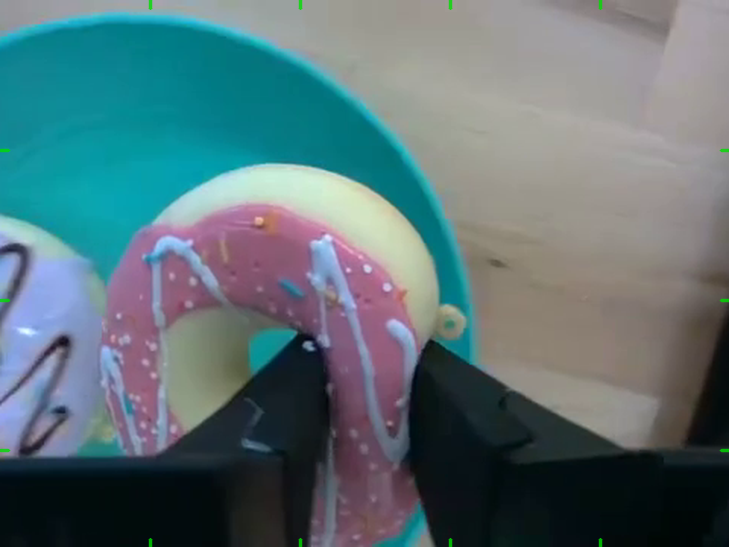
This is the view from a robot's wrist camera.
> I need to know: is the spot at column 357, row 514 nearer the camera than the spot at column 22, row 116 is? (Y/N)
Y.
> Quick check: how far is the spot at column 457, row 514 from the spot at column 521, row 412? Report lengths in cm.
1.9
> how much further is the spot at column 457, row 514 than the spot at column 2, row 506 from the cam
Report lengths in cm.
4.1
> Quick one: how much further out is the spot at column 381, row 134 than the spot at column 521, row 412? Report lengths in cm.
7.4
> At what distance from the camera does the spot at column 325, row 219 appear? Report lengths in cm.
8.9
